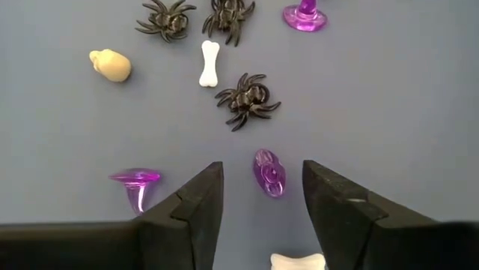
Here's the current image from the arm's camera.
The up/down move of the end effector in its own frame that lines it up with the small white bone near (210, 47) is 54 mm up.
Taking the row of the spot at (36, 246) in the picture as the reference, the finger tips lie above it.
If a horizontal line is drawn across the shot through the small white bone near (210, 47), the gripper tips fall below it.
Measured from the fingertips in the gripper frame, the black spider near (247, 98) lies 6 mm left, 29 mm up and 30 mm forward.
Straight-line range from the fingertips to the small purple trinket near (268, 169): 13 mm.
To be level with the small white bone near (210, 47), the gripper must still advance 44 mm.
